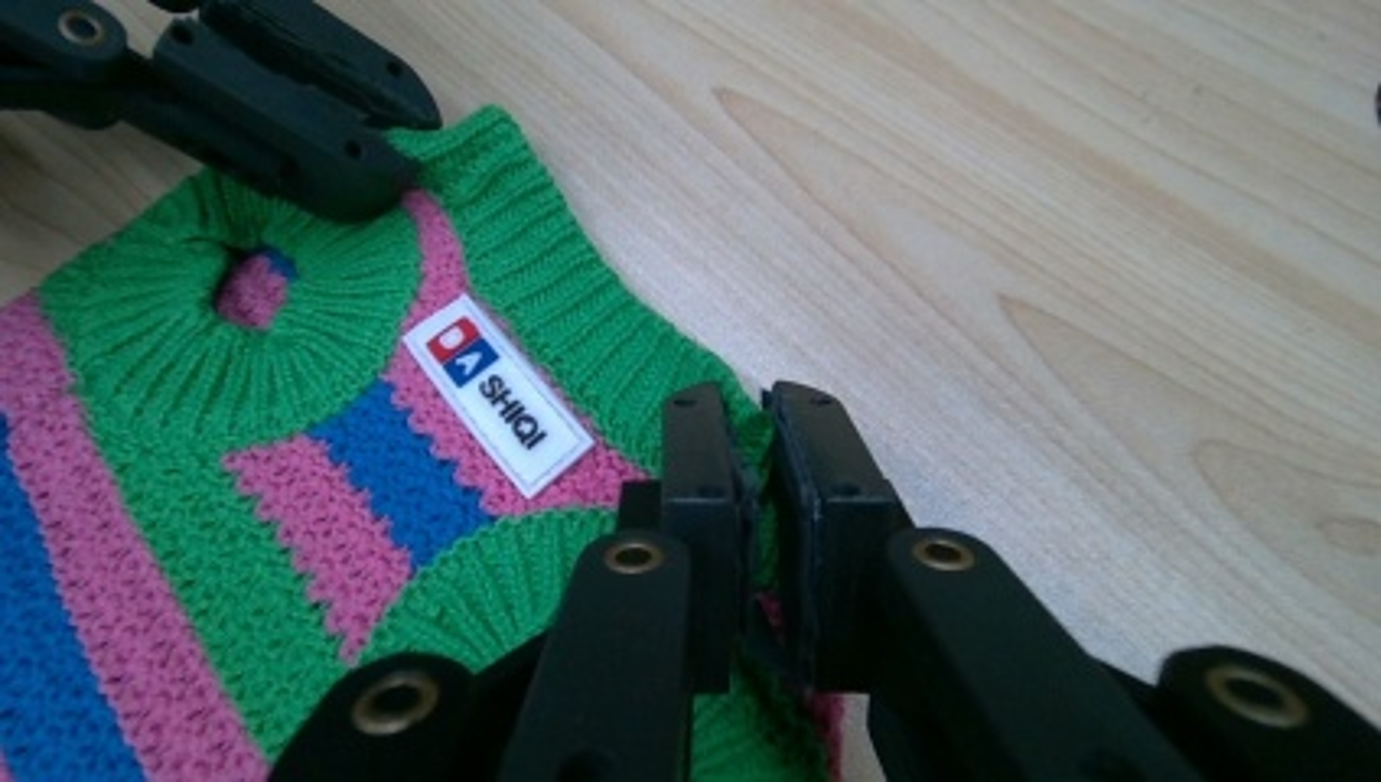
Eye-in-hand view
Not the length, the width: how wide is the white label? Give it in inches.
0.5 inches.

